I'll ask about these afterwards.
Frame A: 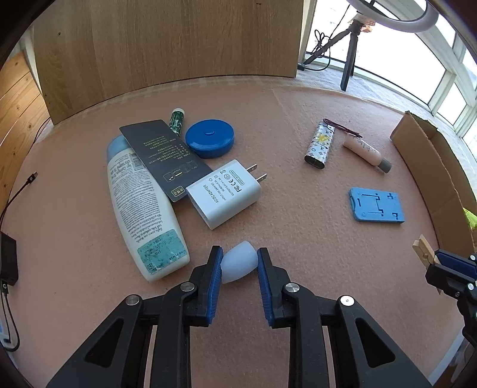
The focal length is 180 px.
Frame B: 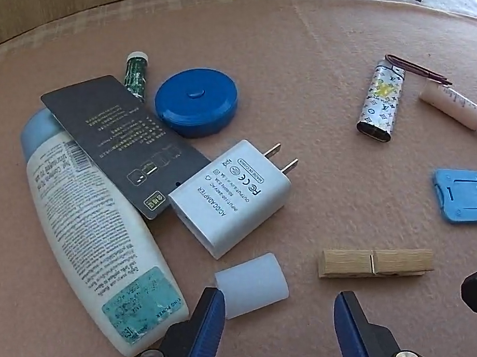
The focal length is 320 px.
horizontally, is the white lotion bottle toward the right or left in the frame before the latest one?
left
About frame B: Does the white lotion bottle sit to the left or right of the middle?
left
